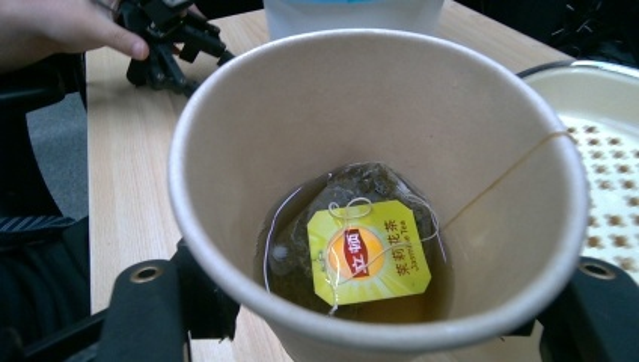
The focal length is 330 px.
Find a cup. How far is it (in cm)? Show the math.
Pixel: (296, 17)
Edge pixels: (267, 19), (436, 19)
Apparent size = 436 - 267 = 169 px
Real size ≈ 16.5 cm
Distance from the camera = focal length * real size / apparent size = 330 * 16.5 / 169 = 32.2 cm
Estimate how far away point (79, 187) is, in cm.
122.3
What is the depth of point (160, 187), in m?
0.299
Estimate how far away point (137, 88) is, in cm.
41.5
